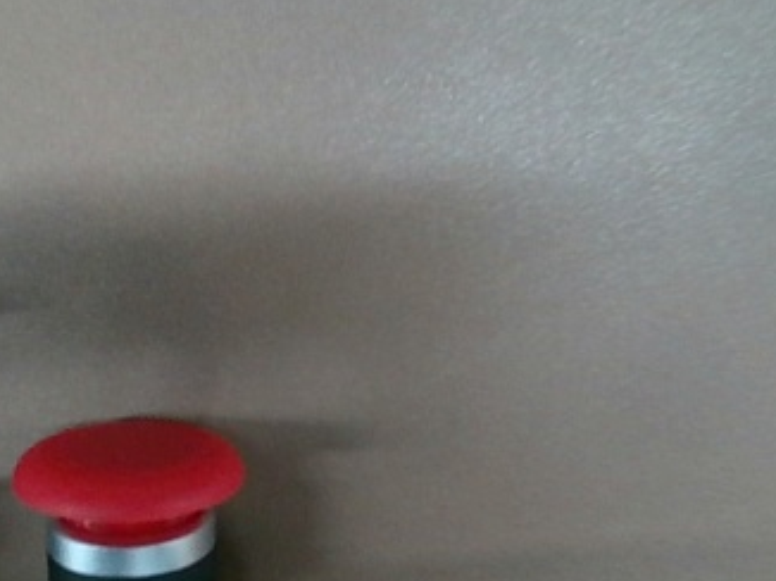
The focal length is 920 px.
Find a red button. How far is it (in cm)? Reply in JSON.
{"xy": [136, 479], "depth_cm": 15.2}
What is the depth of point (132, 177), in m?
0.166
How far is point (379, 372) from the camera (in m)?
0.170
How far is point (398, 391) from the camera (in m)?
0.170
